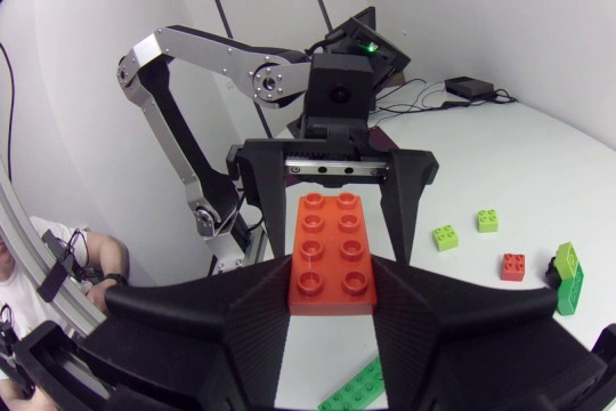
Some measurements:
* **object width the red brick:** 1.2 in
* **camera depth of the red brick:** 4.1 in
